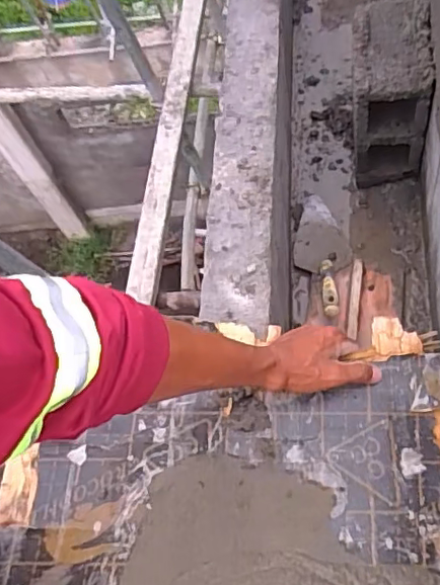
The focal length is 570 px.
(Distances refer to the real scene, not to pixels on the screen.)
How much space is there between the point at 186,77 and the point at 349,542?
1.640 metres

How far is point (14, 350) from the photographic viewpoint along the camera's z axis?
13.12 inches

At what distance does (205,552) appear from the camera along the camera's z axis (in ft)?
1.908

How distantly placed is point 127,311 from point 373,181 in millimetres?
791

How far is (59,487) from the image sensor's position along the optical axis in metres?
0.635

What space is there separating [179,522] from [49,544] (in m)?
0.133

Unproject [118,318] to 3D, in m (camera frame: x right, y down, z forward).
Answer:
(-0.073, 0.020, 0.437)

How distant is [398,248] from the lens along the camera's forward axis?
1.046 meters

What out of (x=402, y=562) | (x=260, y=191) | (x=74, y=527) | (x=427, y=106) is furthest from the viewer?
(x=427, y=106)

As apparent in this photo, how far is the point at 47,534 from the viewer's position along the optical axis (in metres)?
0.612

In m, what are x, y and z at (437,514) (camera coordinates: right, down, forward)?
(0.229, 0.235, 0.571)

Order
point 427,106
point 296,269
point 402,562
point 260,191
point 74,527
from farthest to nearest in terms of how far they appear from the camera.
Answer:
point 296,269 → point 427,106 → point 260,191 → point 74,527 → point 402,562

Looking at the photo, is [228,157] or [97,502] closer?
[97,502]

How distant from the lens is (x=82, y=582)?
1.921ft

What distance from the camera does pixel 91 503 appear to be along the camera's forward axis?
0.620 metres

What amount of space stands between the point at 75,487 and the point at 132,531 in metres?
0.079

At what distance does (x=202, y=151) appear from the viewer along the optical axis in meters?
2.316

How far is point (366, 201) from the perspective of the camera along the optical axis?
1.108m

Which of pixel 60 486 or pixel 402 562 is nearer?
pixel 402 562

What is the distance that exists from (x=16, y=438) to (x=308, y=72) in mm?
1146

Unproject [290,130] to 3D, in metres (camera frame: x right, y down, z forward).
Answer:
(0.149, -0.337, 1.188)

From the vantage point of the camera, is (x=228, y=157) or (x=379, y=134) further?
(x=379, y=134)

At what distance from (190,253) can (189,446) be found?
152.1 centimetres
